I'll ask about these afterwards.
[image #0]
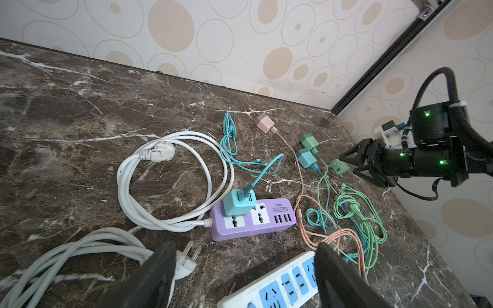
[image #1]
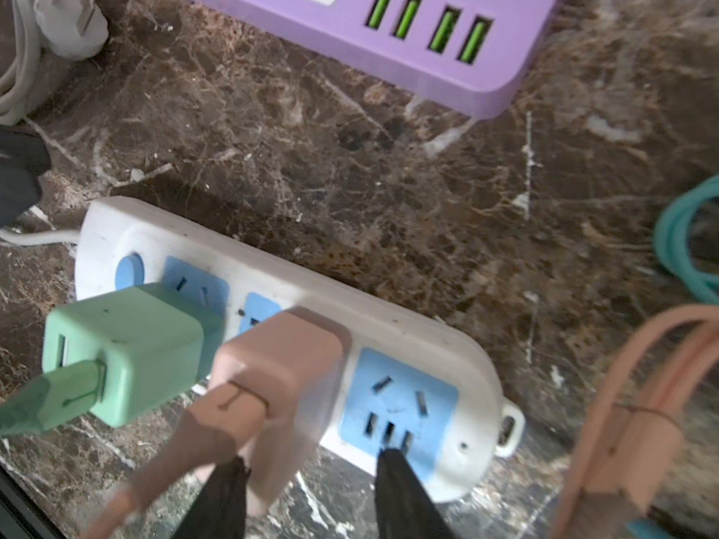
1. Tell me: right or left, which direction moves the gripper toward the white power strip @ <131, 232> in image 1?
left
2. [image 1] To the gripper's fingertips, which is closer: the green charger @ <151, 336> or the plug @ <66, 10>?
the green charger
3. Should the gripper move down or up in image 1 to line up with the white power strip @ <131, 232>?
up
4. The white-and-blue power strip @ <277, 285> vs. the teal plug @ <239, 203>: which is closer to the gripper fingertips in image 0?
the teal plug
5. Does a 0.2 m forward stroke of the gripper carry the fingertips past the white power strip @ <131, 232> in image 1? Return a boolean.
true
